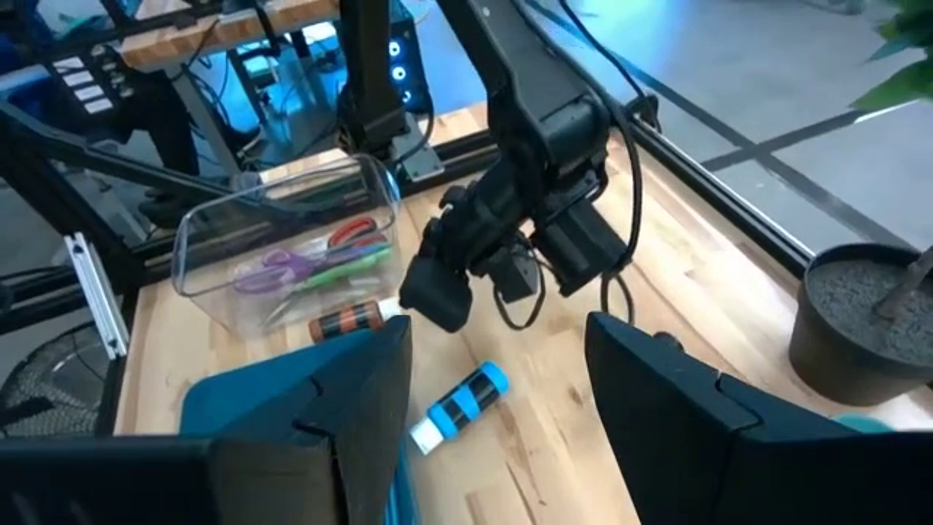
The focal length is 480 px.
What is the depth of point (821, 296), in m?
0.386
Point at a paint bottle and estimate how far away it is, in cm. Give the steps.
Pixel: (458, 409)
Opposite edges: (415, 444), (503, 372)
Span in pixels = √((503 - 415)² + (444 - 372)²) = 114 px
Real span ≈ 10.1 cm
Depth = focal length × real span / span in pixels = 480 × 10.1 / 114 = 42.5 cm
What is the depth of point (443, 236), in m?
0.430
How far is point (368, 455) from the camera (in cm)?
7.2
